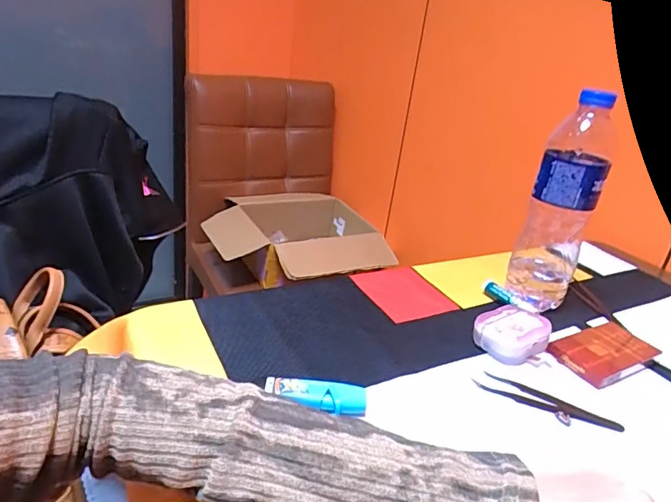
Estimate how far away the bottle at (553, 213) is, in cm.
51.3
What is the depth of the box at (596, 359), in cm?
46.5
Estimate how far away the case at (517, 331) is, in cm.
46.1
